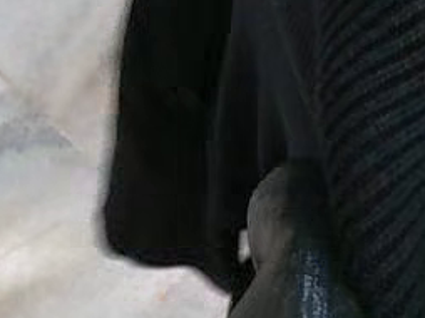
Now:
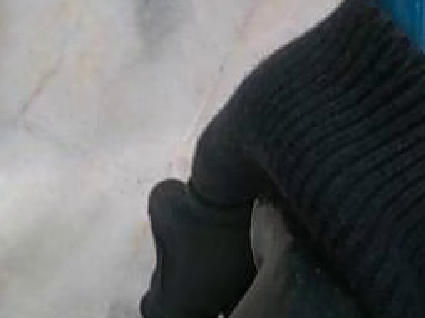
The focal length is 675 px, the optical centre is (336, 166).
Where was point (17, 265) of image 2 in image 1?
[56, 286]
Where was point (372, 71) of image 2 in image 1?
moved
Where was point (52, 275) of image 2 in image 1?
[82, 304]
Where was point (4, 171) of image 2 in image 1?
[75, 205]
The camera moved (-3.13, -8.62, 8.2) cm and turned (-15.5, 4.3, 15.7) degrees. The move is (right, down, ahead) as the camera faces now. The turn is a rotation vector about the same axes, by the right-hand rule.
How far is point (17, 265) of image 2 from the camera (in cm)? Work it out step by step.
Same point in image 1: (56, 286)
Lens distortion: small
Corrected for the turn = (56, 286) rotated by (15.5, -4.3, -15.7) degrees = (22, 184)
Disparity in y = 184 - 265 = -81 px
Pixels from centre = 184 - 166 = 18 px
Depth = (focal length * move down - pixels from centre * move ahead) / disparity = (675 * (-8.62) - 18 * 8.2) / (-81) = (-5818.5 - 147.6) / (-81) = -5966.1 / (-81) = 73.7 cm
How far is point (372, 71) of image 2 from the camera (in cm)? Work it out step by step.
Same point in image 1: it moved, so can't triangulate
Depth by eye ≈ 6.9 cm
